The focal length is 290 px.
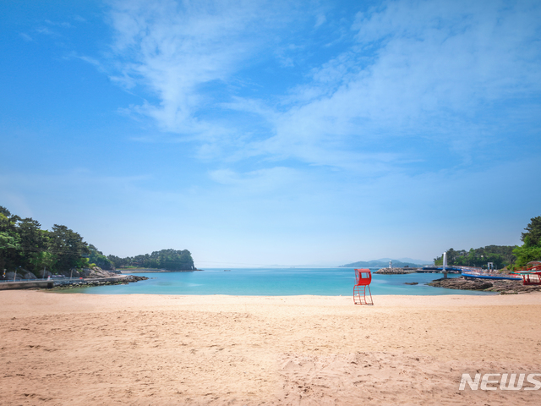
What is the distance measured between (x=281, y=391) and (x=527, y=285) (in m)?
43.0

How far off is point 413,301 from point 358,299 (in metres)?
4.02

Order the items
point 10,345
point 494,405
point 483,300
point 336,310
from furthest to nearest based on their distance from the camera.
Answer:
point 483,300 → point 336,310 → point 10,345 → point 494,405

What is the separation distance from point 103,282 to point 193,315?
57.9 m

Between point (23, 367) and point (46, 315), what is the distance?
7.67 m

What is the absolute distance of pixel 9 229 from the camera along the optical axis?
161 ft

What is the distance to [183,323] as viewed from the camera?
1055cm

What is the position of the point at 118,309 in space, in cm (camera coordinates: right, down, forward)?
(-764, 539, 1489)

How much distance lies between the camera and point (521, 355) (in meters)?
6.56

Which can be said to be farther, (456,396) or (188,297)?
(188,297)

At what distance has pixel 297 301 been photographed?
66.5ft

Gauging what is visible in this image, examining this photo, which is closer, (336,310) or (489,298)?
(336,310)

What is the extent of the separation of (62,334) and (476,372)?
10.7 metres

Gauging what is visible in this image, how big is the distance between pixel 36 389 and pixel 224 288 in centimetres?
4355

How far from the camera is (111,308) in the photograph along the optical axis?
51.4 feet

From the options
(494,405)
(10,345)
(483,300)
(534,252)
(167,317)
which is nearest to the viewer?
(494,405)

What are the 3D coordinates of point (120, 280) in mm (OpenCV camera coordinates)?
(-34320, 17870, 67653)

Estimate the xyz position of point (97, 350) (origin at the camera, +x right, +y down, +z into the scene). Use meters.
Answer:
(-4.23, 3.64, 7.26)

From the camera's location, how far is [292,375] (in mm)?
5677

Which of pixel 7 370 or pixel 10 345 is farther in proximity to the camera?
pixel 10 345

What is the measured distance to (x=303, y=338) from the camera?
833 cm

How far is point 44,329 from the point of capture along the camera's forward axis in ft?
30.8

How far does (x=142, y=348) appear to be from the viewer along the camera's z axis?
24.5ft
